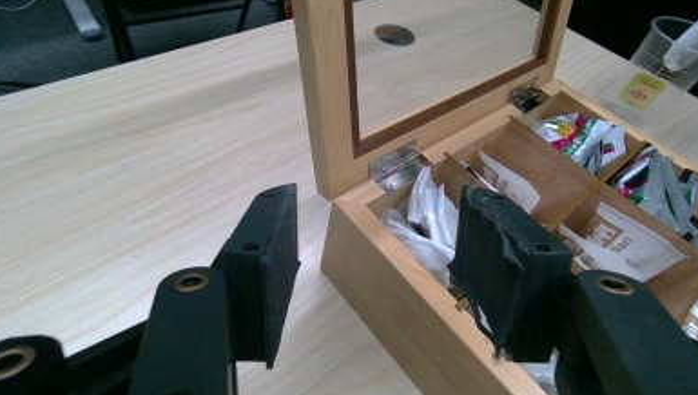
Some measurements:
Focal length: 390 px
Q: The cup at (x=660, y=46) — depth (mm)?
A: The cup at (x=660, y=46) lies at roughly 357 millimetres from the camera.
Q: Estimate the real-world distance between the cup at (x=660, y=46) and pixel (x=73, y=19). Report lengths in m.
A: The estimated distance from pixel (x=73, y=19) to the cup at (x=660, y=46) is 1.730 metres.
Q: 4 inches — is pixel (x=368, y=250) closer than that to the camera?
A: no
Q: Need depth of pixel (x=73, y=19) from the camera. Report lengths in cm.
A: The range from the camera to pixel (x=73, y=19) is 140.4 centimetres.
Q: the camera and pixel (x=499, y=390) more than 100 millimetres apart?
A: yes
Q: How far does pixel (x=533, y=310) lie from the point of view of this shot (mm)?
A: Seen from the camera, pixel (x=533, y=310) lies at a depth of 75 millimetres.
